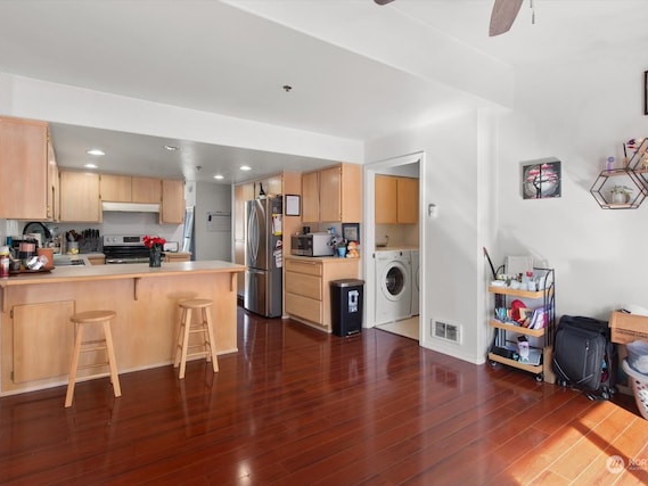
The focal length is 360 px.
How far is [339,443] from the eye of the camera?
2112mm

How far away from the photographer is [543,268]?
3191mm

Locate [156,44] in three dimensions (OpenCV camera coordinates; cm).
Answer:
(-102, -121, 224)

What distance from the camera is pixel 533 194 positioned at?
10.6ft

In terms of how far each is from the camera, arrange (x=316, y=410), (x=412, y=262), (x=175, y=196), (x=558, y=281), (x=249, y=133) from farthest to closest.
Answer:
(x=175, y=196) > (x=412, y=262) > (x=249, y=133) > (x=558, y=281) > (x=316, y=410)

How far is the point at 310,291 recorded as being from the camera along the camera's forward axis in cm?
471

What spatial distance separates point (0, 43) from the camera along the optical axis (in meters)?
2.27

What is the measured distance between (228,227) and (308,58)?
500 cm

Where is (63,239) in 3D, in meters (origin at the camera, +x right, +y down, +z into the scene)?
(-3.83, -0.05, 5.44)

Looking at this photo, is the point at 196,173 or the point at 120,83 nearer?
the point at 120,83

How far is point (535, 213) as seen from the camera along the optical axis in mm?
3246

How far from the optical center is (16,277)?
9.04 ft

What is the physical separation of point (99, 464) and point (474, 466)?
1964mm

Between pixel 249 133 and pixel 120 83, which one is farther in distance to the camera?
pixel 249 133

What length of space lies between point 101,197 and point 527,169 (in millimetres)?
5552

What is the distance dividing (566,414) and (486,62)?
2.77 metres

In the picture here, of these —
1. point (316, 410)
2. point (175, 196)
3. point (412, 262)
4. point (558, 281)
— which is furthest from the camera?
point (175, 196)

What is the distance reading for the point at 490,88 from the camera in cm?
309

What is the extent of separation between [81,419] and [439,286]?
3.14 m

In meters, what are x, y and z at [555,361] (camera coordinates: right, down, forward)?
(1.83, 0.93, 2.84)

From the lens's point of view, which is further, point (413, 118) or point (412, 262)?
point (412, 262)

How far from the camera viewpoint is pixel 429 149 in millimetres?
3806

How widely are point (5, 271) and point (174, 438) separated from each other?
71.8 inches
